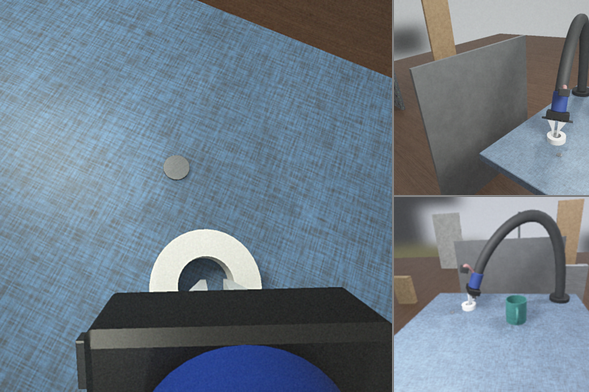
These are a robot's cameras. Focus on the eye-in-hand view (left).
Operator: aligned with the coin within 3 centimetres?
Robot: nope
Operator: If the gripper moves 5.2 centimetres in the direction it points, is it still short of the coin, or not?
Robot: nope
